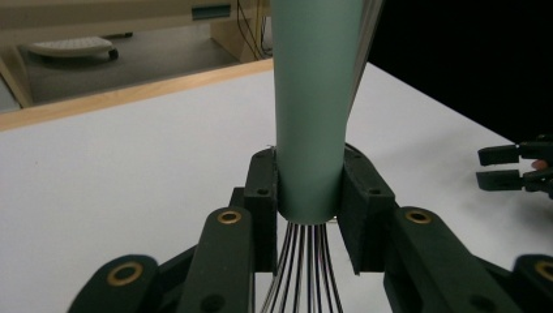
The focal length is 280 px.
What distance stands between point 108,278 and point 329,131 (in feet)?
0.212

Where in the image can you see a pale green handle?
[311, 110]

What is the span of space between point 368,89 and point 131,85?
1452mm

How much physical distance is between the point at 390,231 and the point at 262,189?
0.117ft

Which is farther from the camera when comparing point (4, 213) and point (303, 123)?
point (4, 213)

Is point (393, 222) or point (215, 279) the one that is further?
point (393, 222)

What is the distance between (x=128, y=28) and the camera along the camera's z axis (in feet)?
4.228

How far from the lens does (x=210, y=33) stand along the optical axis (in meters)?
2.108

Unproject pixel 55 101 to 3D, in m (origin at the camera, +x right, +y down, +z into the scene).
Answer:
(-1.102, -0.278, 1.398)

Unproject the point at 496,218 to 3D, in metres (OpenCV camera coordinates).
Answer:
(0.261, 0.073, 0.334)

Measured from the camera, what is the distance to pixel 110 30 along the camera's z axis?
125.3cm

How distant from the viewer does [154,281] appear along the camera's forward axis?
0.057 meters

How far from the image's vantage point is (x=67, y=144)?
13.81 inches

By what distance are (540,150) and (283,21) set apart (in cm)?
40.3

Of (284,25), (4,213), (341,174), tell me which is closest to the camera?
(284,25)

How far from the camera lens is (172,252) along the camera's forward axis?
0.869ft

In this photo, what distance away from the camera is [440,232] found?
0.211 ft

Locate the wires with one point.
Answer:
(303, 274)

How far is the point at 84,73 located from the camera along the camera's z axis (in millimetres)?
1600
